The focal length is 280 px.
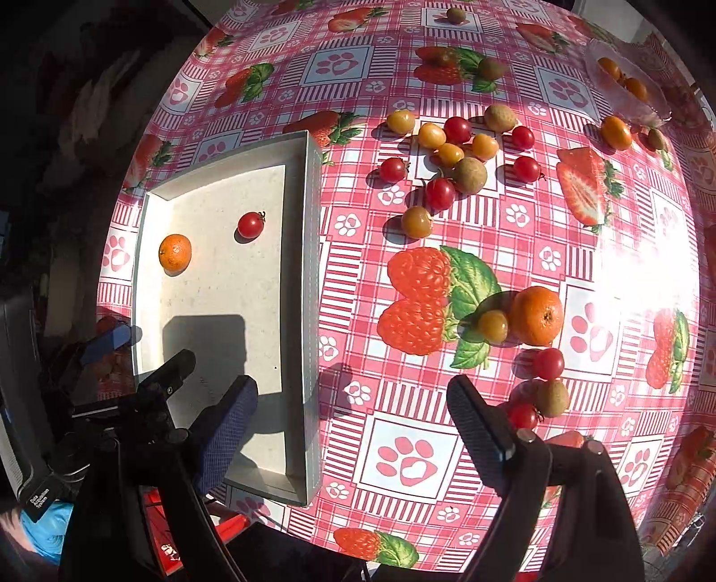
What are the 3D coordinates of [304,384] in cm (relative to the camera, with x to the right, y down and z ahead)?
(-3.0, 5.1, 17.2)

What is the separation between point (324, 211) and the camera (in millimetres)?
211

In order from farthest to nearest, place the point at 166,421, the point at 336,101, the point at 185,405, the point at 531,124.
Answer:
the point at 185,405
the point at 336,101
the point at 531,124
the point at 166,421

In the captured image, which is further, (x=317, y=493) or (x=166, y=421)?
(x=317, y=493)

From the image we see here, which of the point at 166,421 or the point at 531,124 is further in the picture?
the point at 531,124

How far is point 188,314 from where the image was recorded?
24.1 centimetres

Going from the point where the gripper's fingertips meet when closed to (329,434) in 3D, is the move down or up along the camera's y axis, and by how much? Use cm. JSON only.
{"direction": "down", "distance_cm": 6.6}

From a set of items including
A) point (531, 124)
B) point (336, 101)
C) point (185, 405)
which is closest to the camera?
point (531, 124)

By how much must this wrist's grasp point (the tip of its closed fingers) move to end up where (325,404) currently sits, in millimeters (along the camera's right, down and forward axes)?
(-21, 40, 75)

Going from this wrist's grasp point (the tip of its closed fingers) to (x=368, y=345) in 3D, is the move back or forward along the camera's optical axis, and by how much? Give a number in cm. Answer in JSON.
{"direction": "forward", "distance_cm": 6.8}

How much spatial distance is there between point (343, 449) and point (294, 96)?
34.2 cm

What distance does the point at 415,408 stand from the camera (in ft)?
0.610

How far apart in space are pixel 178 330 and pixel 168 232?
0.378 ft

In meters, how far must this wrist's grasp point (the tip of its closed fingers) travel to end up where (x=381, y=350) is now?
0.069

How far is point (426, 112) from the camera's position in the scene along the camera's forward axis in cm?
19.2

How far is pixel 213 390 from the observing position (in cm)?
22.9

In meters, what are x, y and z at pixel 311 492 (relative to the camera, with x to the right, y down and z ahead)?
(-0.031, 0.144, 0.176)

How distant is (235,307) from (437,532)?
10.57 inches

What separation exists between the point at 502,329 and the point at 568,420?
105 millimetres

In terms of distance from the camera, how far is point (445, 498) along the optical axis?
0.569 ft

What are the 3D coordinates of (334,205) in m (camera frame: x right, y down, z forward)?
(-0.014, -0.079, 0.209)

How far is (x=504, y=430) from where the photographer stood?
0.242 feet

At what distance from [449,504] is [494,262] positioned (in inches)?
7.66

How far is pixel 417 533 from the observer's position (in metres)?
0.175

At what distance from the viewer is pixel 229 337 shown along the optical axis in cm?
22.5

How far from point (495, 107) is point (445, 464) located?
0.924 feet

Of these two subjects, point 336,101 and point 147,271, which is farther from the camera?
point 147,271
